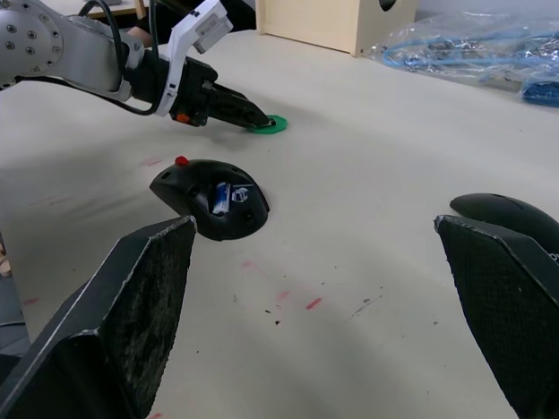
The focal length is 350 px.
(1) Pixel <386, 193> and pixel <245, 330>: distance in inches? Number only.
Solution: 6.6
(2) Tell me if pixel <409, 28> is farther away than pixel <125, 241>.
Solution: yes
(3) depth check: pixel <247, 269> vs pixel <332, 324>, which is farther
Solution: pixel <247, 269>
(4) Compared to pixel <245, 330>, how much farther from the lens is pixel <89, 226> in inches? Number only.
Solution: 3.1
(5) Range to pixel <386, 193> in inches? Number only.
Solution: 11.5
